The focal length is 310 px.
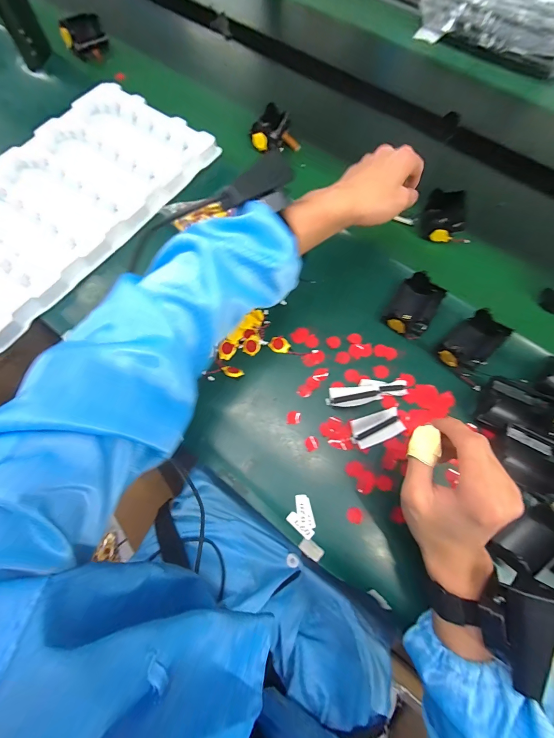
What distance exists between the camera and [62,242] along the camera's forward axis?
417 millimetres

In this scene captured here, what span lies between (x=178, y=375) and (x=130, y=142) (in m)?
0.451

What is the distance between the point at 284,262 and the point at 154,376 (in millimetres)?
151

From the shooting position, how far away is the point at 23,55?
534mm

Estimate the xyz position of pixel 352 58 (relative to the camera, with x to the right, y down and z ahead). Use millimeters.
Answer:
(216, -896, 900)

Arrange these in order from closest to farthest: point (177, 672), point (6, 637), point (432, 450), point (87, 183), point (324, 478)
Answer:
point (6, 637) < point (177, 672) < point (432, 450) < point (324, 478) < point (87, 183)

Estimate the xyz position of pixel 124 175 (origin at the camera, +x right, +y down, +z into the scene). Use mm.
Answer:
(-223, -285, 459)

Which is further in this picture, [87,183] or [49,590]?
[87,183]

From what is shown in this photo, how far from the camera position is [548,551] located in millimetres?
297

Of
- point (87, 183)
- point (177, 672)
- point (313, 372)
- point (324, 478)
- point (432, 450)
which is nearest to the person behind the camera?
point (177, 672)

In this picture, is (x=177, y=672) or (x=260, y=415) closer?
(x=177, y=672)

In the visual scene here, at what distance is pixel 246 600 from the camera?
0.421m

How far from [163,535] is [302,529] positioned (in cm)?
26.9

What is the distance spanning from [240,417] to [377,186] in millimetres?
283

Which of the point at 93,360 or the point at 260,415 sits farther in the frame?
the point at 260,415

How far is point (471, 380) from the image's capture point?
0.374 meters

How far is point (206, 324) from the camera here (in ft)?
0.852

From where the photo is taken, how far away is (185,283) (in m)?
0.256

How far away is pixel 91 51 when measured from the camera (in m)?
0.585

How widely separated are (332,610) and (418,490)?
12.99 inches

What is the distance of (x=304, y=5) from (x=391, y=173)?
93.2cm

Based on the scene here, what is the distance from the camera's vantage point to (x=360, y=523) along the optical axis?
32.8 cm

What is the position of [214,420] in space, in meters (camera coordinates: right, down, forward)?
(-0.072, 0.059, 0.360)
